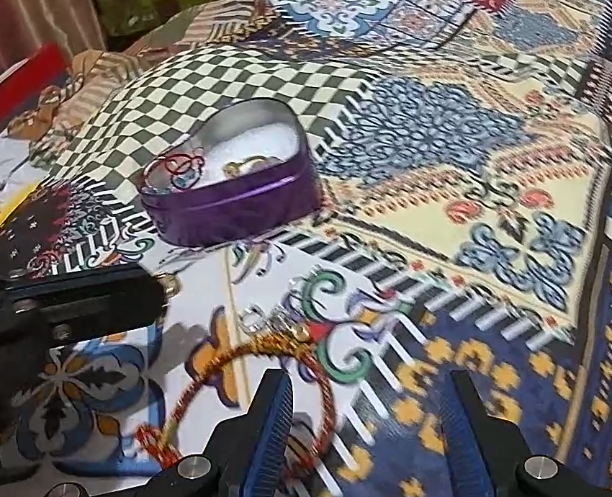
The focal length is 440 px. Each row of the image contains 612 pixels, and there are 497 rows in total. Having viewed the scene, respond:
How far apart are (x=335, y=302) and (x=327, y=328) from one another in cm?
1.1

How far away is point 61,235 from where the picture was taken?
0.818 ft

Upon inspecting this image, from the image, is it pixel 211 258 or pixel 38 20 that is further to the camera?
pixel 38 20

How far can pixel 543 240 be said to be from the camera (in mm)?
177

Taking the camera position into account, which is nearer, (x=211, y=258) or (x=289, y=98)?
(x=211, y=258)

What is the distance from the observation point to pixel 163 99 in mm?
335

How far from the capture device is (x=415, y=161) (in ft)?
0.831

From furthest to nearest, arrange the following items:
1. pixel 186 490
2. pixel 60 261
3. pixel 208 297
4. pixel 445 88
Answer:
pixel 445 88
pixel 60 261
pixel 208 297
pixel 186 490

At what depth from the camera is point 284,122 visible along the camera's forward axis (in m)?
0.258

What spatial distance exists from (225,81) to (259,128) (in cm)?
9.5

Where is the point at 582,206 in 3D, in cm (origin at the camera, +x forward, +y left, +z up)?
(18.7, -13.4, 2.3)

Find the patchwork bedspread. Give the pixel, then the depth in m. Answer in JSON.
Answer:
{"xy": [520, 158], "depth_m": 0.203}

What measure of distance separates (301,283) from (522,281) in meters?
0.089

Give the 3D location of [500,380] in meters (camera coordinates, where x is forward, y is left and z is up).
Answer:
(0.134, -0.064, -0.044)

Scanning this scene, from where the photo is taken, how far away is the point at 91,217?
0.852ft

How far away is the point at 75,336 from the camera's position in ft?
0.380

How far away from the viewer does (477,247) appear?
6.95 inches

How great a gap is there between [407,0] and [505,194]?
1.406 feet

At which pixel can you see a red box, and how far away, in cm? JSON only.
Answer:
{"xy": [23, 86], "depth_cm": 100.2}
